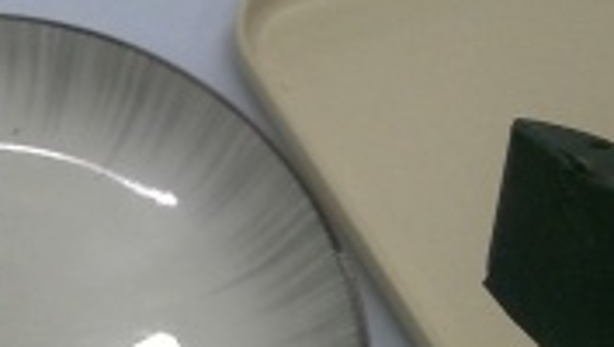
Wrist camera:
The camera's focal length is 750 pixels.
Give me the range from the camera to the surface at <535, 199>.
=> about 103 mm
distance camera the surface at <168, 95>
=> about 195 mm
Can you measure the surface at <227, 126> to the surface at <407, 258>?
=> about 65 mm
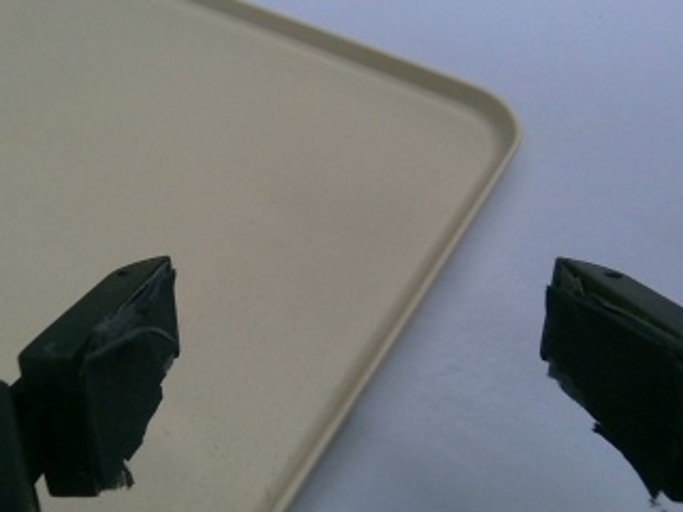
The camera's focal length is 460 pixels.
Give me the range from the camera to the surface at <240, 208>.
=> about 209 mm
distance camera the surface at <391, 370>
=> about 170 mm
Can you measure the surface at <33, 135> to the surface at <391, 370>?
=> about 218 mm
